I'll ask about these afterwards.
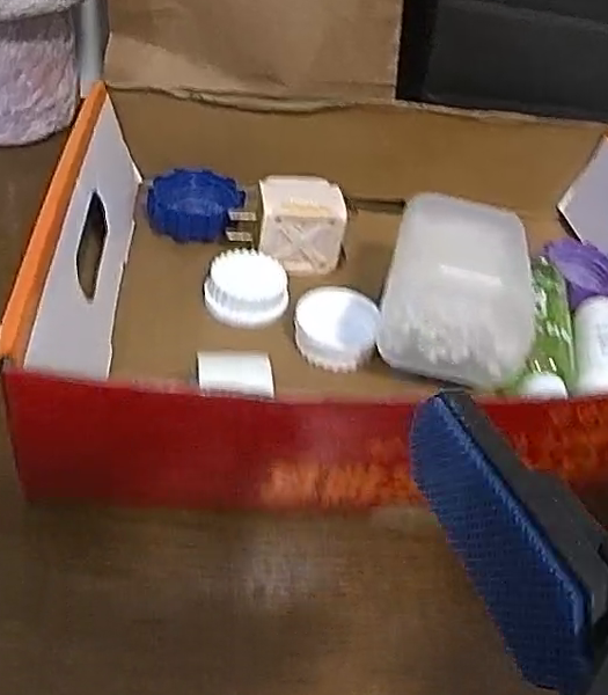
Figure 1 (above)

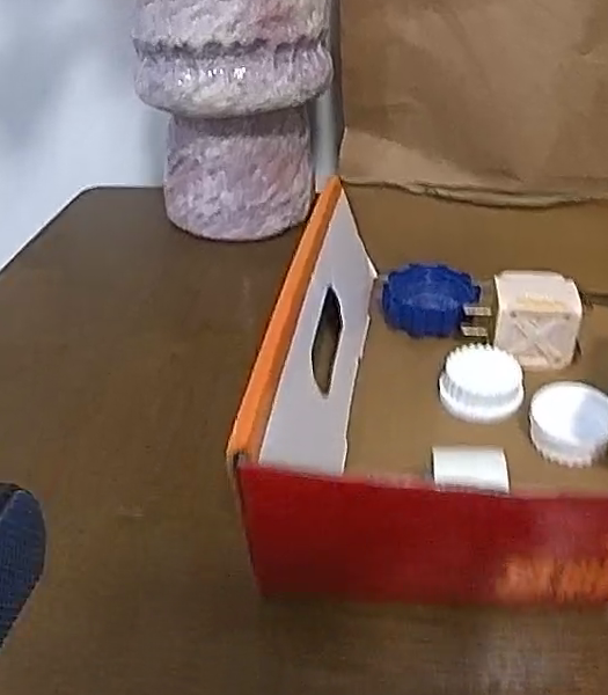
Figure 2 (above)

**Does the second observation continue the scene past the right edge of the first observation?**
no

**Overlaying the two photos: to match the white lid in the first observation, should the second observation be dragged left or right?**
left

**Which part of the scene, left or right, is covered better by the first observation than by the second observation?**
right

